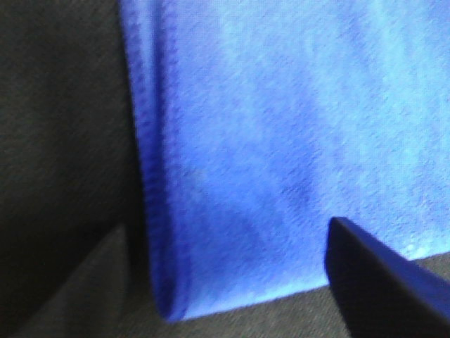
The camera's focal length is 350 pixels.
Question: Estimate the vertical offset, in the gripper frame, from the end-effector axis to the towel seen at (x=288, y=115).
Answer: 0.04 metres up

Question: Compared with the jaws, is the towel seen at (x=288, y=115) on the left or the right?
Answer: right

Question: how far away is the towel seen at (x=288, y=115) from the camera in this shot
Answer: around 0.14 metres

